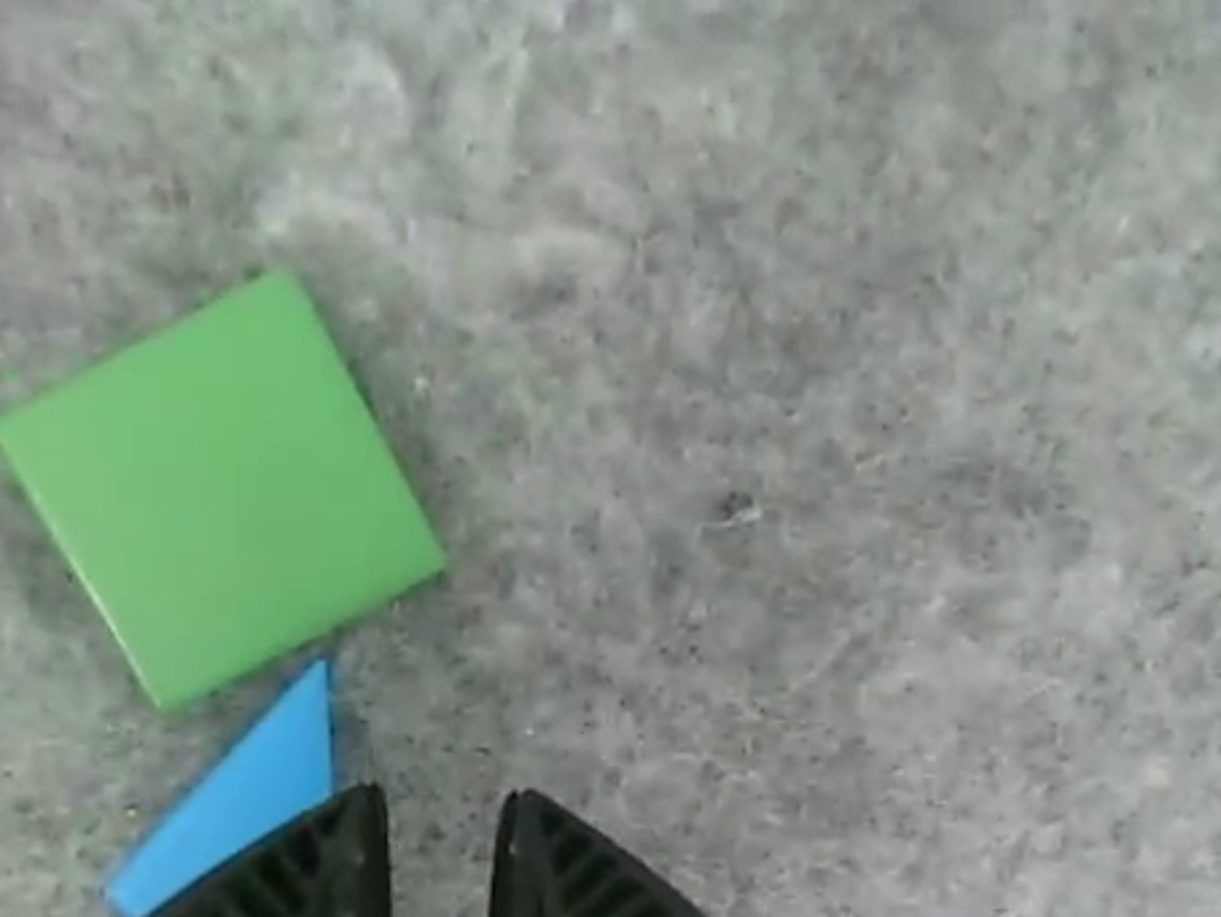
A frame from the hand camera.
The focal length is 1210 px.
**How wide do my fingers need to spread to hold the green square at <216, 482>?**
Probably around 0.035 metres.

